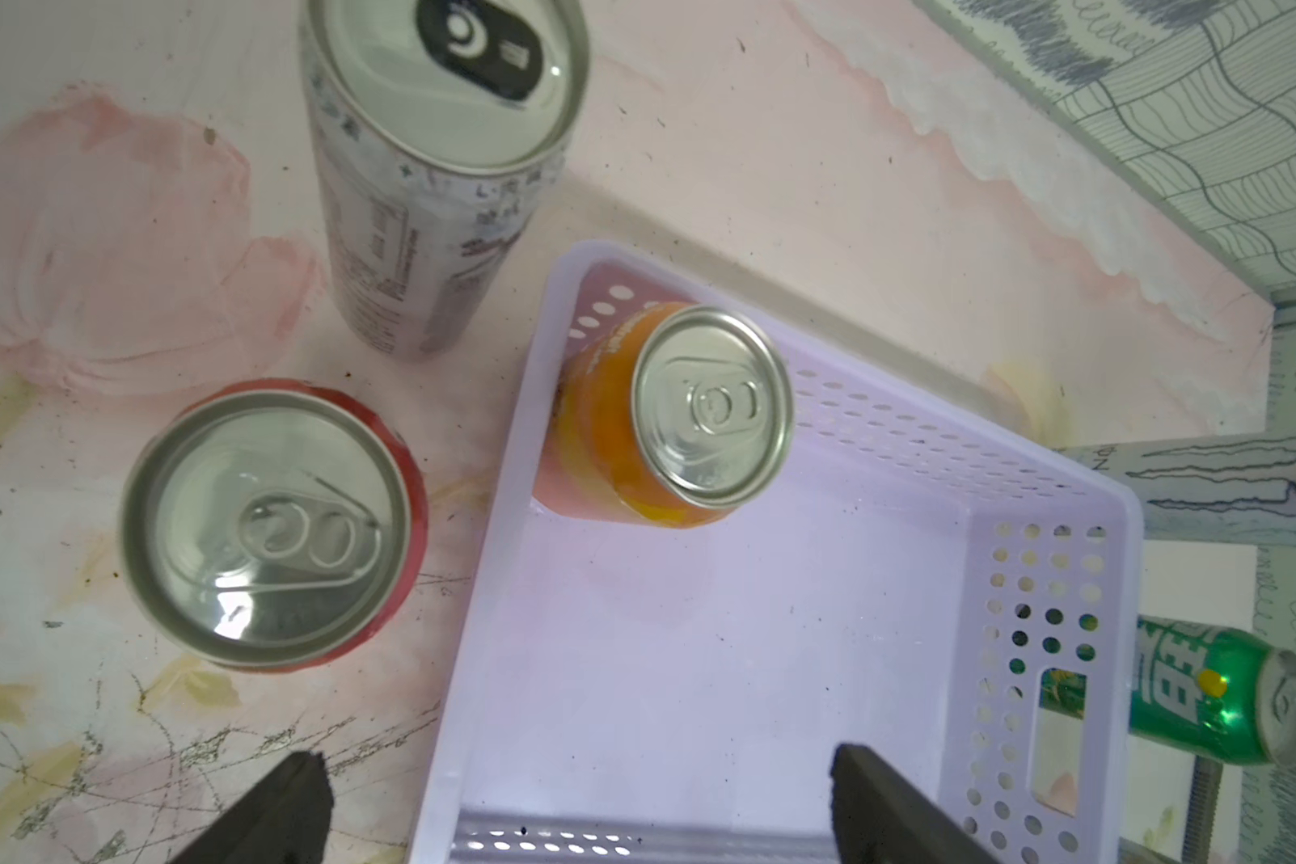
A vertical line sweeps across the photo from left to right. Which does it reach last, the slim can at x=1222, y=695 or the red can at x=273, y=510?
The slim can

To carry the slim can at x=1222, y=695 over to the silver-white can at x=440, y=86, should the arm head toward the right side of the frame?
No

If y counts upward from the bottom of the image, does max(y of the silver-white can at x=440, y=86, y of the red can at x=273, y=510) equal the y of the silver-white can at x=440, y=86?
Yes

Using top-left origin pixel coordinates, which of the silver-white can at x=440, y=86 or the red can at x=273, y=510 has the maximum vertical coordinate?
The red can

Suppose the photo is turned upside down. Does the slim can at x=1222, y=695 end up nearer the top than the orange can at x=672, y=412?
Yes

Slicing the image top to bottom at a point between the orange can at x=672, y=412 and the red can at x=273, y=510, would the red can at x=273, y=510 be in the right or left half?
Left

